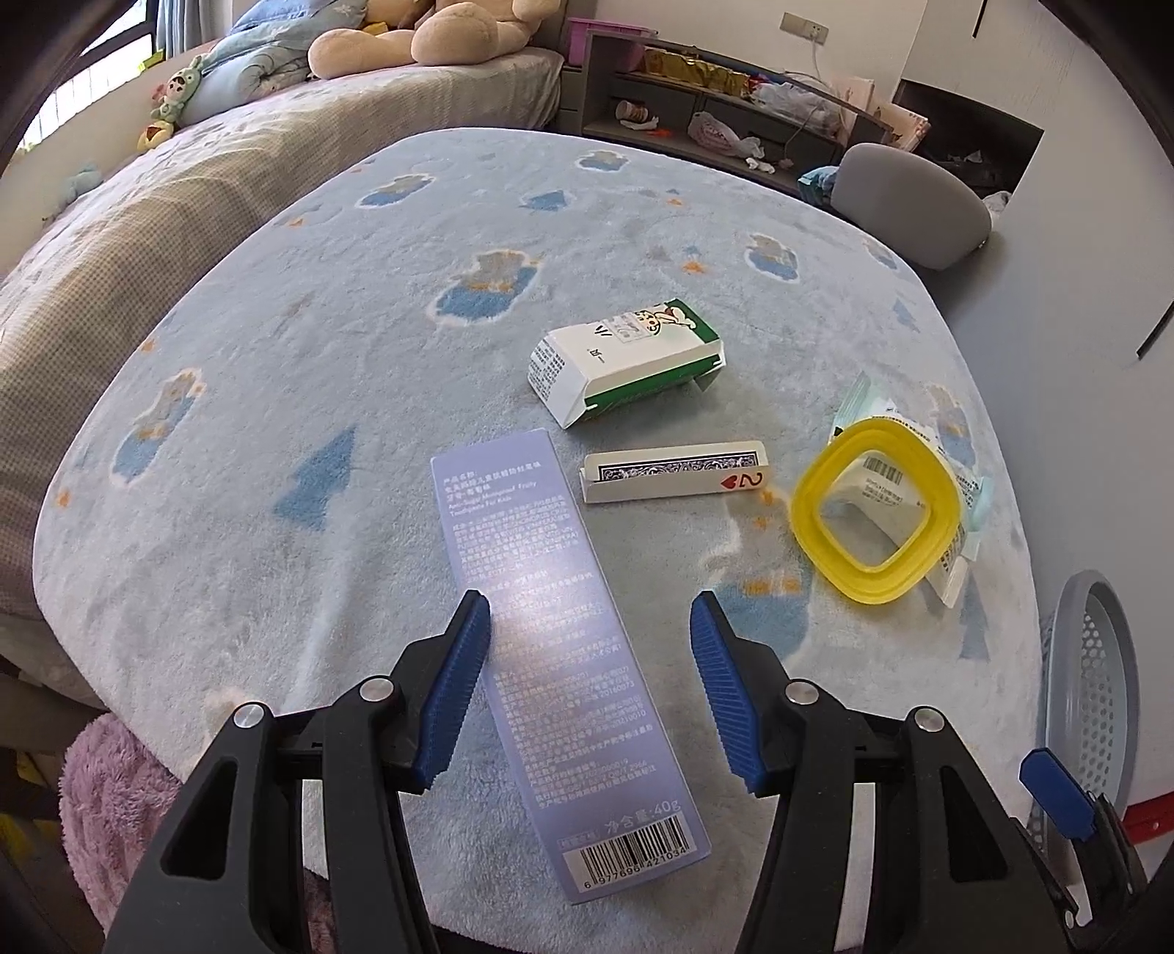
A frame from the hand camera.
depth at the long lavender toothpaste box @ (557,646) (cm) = 12.1
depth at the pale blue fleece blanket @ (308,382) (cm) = 19.6
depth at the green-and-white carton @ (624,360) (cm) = 18.9
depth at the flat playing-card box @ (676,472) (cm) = 18.1
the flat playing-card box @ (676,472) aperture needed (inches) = 0.8
